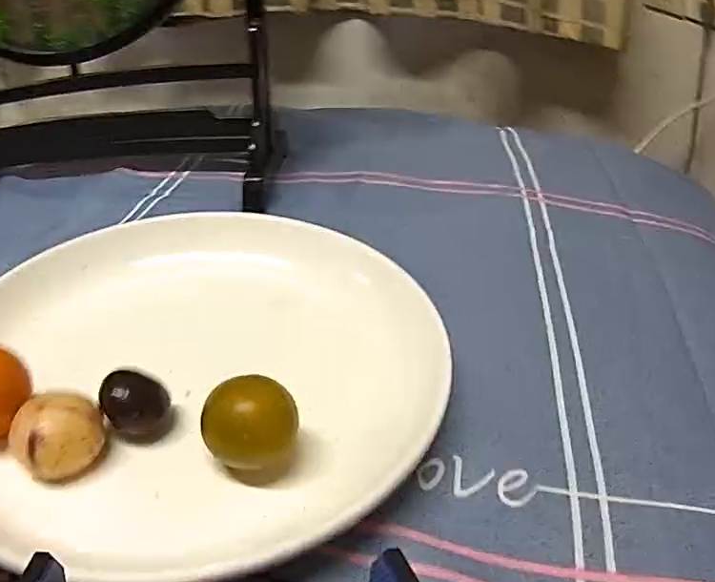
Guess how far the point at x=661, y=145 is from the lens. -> 0.992 m
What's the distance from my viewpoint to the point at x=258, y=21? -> 0.439 m
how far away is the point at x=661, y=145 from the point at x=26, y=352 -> 1.093 m
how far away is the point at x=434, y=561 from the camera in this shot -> 0.196 m
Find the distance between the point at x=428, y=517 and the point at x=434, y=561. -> 0.020 m
